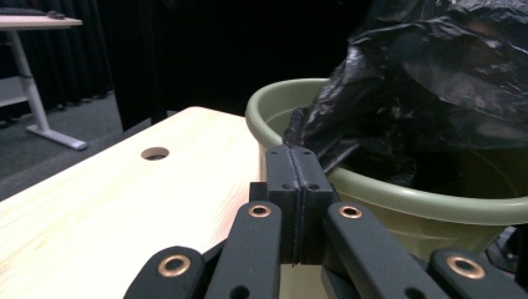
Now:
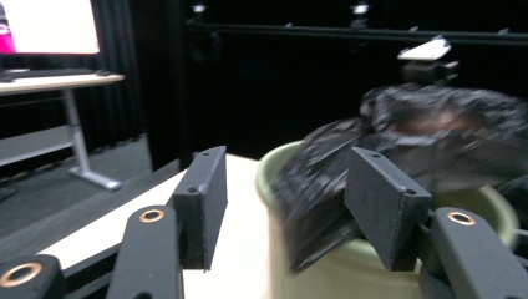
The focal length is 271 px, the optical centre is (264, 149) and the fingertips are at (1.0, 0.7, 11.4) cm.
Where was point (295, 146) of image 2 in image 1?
[293, 81]
